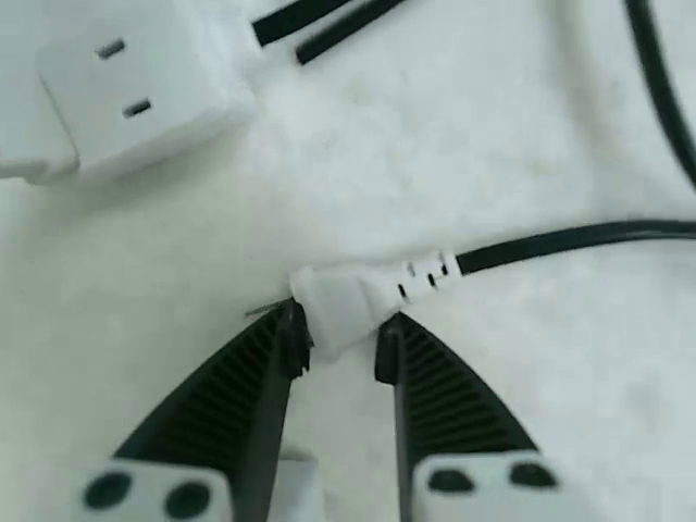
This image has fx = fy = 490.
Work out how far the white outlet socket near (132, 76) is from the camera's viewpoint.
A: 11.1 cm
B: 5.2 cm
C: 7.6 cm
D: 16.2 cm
A
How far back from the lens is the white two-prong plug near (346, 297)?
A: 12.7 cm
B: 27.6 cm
A
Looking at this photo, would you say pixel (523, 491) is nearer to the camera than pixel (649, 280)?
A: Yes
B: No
A
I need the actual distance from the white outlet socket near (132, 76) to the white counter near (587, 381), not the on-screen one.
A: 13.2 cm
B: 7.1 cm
A
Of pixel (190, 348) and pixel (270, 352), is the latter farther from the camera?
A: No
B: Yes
A
